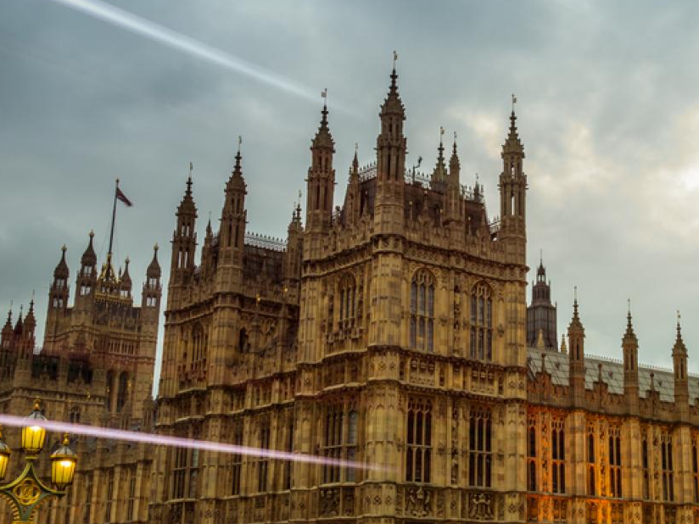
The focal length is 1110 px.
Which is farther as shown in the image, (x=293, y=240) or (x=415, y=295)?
(x=293, y=240)

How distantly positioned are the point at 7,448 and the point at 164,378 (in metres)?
34.0

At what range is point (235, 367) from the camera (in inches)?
2139

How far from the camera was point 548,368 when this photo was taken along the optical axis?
181ft

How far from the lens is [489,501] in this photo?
147 feet

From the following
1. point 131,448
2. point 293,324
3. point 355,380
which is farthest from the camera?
point 131,448

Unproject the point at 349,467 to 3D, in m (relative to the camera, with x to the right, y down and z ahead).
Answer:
(0.07, 8.05, 44.02)

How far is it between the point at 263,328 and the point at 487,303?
13.6 m

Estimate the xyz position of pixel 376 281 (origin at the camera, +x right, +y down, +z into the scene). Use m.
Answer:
(1.10, 0.77, 44.53)

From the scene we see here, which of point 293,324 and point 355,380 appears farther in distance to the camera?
point 293,324

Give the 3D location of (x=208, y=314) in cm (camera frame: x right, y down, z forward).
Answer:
(-693, 264, 5707)

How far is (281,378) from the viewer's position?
50.5m

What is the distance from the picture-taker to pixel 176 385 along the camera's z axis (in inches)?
2295

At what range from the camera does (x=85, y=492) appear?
78410 millimetres

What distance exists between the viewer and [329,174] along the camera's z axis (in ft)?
164

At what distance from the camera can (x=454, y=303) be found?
4598cm

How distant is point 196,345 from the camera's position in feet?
190

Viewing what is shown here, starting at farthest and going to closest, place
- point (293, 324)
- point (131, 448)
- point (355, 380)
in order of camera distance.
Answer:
point (131, 448) > point (293, 324) > point (355, 380)

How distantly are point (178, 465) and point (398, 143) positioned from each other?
68.0ft

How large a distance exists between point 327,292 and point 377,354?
210 inches

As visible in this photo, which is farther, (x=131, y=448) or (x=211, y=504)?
(x=131, y=448)

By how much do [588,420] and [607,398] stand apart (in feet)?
5.33

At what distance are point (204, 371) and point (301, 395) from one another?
432 inches
